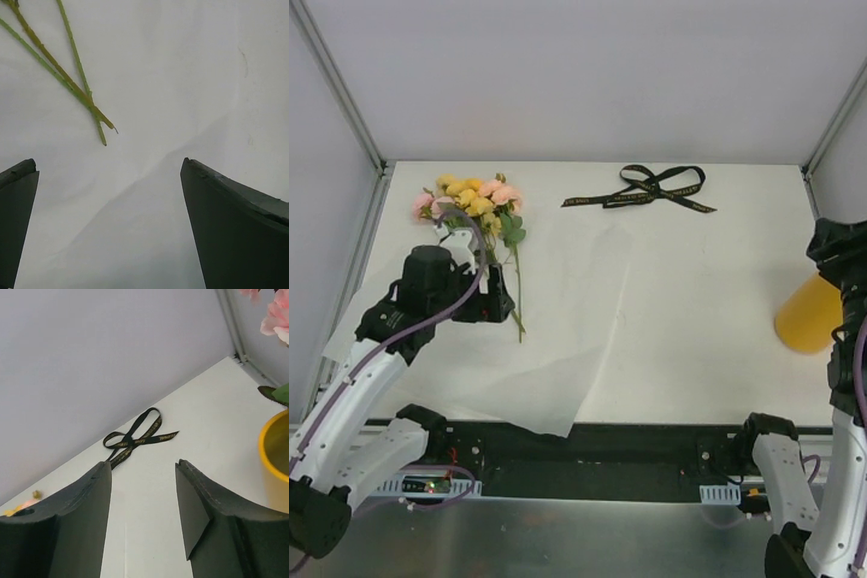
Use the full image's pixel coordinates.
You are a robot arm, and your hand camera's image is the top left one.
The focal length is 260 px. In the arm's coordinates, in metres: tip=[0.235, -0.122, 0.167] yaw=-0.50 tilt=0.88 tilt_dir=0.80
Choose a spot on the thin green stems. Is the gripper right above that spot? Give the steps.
Thin green stems: pixel (39, 45)
Going straight down, the gripper lands at: (69, 143)
Offset right in the picture ≈ -0.032 m
Offset up in the picture ≈ 0.107 m
Picture right, in the arm's axes = (cos(yaw), sin(yaw)) = (cos(-0.50), sin(-0.50)) = (0.878, -0.479)
Picture up, in the arm's axes = (-sin(yaw), cos(yaw)) = (0.479, 0.878)
Move = offset right × picture right + offset up × picture up = -0.032 × (0.878, -0.479) + 0.107 × (0.479, 0.878) = (0.023, 0.109) m
New position = tip + move = (0.235, -0.122) + (0.023, 0.109) = (0.258, -0.013) m
Distance to move = √(0.023² + 0.109²) = 0.111 m
Lined up (within 0.02 m)? 0.111 ≥ 0.02, so no
